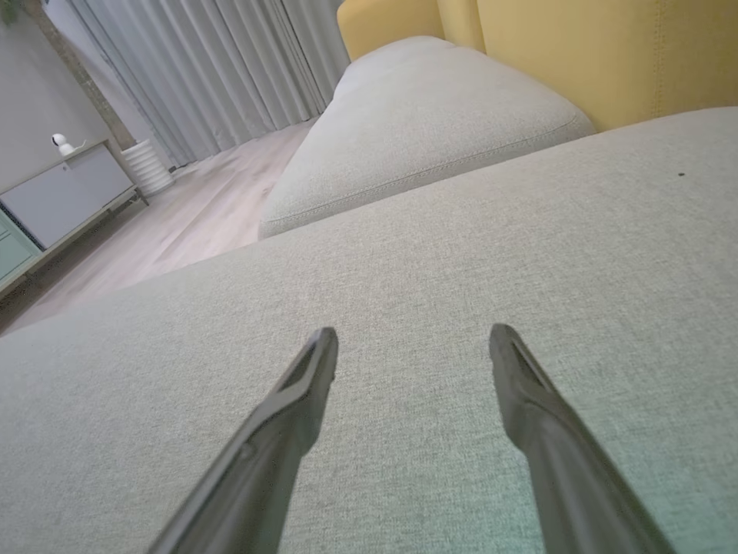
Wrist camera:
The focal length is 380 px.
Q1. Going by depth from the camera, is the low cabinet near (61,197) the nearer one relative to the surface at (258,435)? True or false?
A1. false

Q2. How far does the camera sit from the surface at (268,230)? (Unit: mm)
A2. Somewhere near 632 mm.

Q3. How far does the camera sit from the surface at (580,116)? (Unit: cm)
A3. The depth is 53.3 cm.

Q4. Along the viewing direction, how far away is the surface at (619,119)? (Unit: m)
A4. The depth is 0.511 m.

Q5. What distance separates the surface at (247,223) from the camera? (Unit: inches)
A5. It's about 69.6 in away.

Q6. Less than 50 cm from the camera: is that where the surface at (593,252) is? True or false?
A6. true

